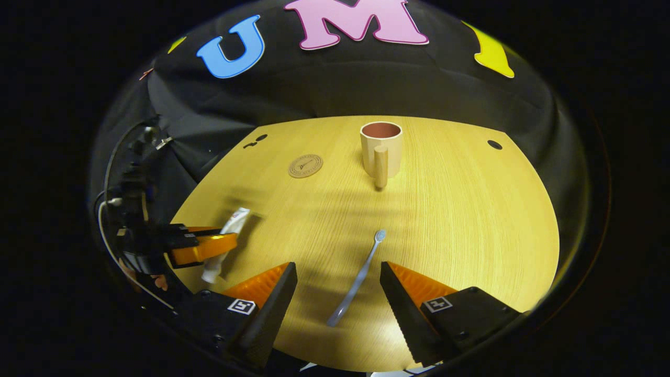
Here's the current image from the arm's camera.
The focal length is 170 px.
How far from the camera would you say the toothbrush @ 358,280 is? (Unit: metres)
The depth is 0.199 m.
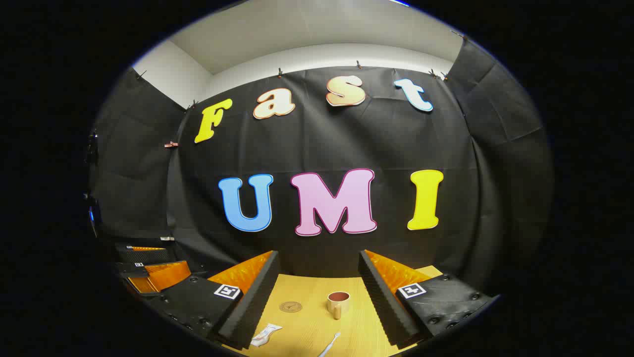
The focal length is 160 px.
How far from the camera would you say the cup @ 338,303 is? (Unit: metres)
The depth is 0.377 m.
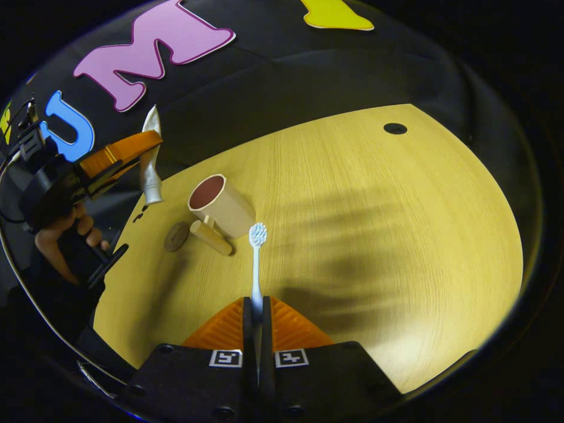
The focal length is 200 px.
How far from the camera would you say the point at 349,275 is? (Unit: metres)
The depth is 0.212 m.
